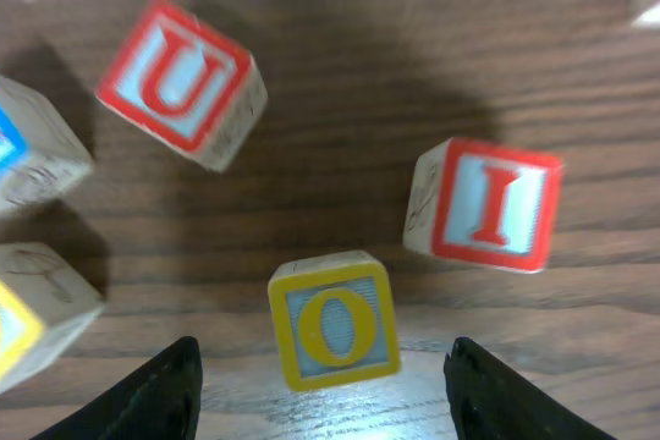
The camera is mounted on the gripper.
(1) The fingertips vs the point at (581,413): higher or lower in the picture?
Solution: In the picture, the fingertips appear higher than the point at (581,413).
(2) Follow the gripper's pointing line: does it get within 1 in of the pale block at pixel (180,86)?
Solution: no
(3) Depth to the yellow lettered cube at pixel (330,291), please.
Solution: The yellow lettered cube at pixel (330,291) sits about 4 in away.
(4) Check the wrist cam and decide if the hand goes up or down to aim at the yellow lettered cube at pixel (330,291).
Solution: Go up.
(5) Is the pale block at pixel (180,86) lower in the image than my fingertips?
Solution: No.
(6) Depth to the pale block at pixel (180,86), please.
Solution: The pale block at pixel (180,86) sits about 4 in away.
